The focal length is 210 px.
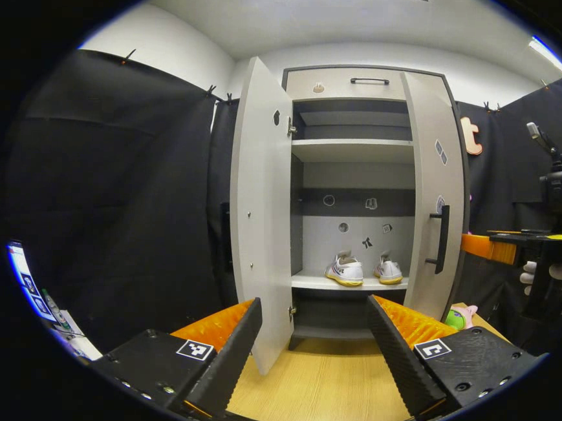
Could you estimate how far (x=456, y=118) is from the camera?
35.1 centimetres

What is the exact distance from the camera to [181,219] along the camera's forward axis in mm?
932

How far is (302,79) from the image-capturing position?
502 millimetres

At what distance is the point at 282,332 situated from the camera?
1.584ft

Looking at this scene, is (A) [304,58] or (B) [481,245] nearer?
(B) [481,245]

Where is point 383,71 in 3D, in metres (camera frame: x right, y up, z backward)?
(0.275, 0.475, -0.426)

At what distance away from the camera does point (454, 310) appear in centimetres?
46.8

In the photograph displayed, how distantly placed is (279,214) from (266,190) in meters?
0.095

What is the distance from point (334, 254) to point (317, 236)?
10.3cm

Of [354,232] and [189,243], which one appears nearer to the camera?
[354,232]

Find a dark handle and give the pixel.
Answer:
[442, 239]

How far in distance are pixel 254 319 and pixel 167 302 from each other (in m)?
0.957

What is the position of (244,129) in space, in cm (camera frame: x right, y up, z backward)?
(-6.2, 14.5, -30.4)

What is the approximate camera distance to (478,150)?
0.650 metres

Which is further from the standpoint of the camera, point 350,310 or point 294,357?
point 350,310

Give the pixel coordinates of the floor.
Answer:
[321, 383]

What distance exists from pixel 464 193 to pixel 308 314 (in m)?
0.671

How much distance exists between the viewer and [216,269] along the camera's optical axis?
1100 mm

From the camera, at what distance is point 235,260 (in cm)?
30.7

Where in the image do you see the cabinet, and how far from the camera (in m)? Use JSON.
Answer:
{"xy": [353, 202], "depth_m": 0.739}
